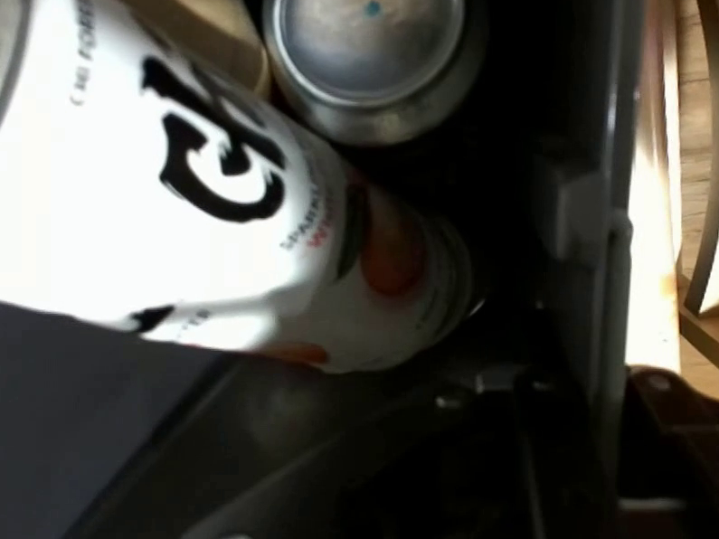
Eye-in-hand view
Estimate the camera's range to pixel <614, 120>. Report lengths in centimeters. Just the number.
10.0

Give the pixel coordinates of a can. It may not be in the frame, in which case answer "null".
<164, 161>

